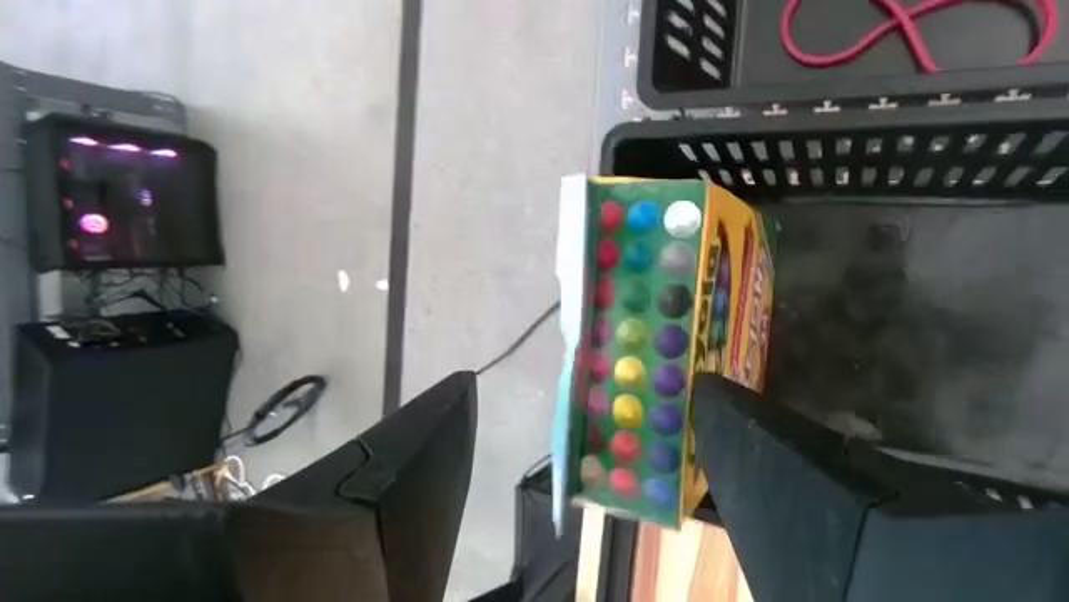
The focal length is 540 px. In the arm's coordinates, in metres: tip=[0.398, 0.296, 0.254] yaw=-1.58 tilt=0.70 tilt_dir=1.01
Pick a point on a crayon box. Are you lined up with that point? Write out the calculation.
Crayon box: pixel (658, 348)
Spot straight below the gripper: (597, 397)
Gap right in the image ≈ 0.012 m
Gap up in the image ≈ 0.010 m
Image right, in the arm's axes = (cos(yaw), sin(yaw)) = (cos(-1.58), sin(-1.58)) = (-0.009, -1.000)
Image up, in the arm's axes = (-sin(yaw), cos(yaw)) = (1.000, -0.009)
Move = gap right × image right + gap up × image up = 0.012 × (-0.009, -1.000) + 0.010 × (1.000, -0.009) = (0.010, -0.012) m
Goal = tip + move = (0.398, 0.296) + (0.010, -0.012) = (0.408, 0.284) m
Length of the move = √(0.010² + (-0.012)²) = 0.016 m
Lined up (within 0.02 m)? 0.016 < 0.02, so yes
